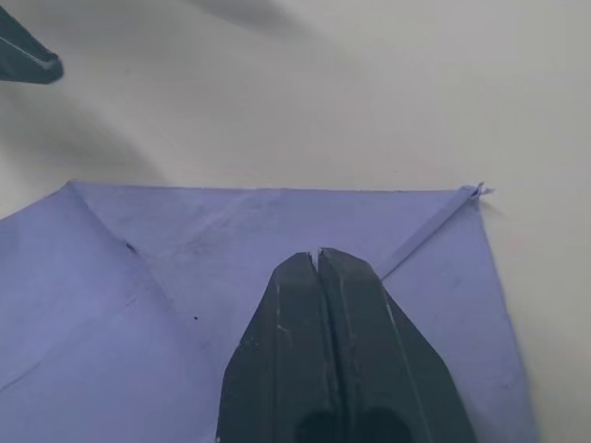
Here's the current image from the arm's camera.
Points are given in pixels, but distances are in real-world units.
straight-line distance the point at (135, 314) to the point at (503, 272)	3.2 inches
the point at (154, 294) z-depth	4.0 inches
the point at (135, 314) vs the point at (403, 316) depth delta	1.2 inches
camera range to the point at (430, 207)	4.5 inches
